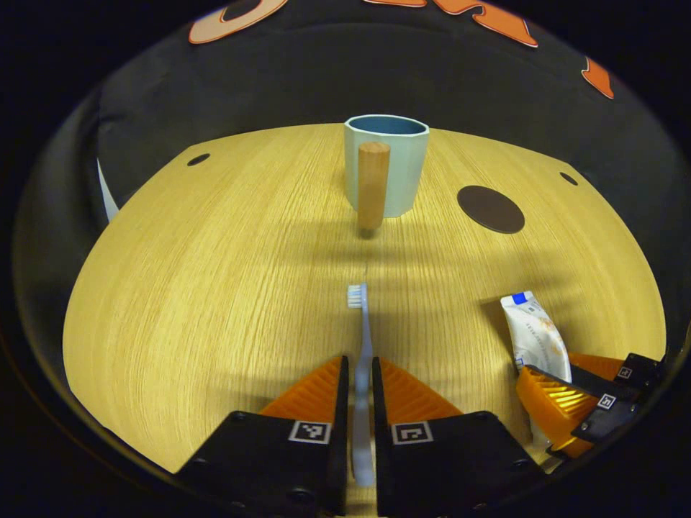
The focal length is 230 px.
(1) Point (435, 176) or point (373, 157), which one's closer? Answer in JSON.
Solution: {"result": "point (373, 157)"}
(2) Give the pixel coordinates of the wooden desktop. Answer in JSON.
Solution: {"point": [201, 288]}
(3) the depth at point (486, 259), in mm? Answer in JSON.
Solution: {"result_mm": 188}
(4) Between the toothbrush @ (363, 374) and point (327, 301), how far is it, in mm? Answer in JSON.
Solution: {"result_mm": 68}
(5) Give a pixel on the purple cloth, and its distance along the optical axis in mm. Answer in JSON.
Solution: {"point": null, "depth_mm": null}
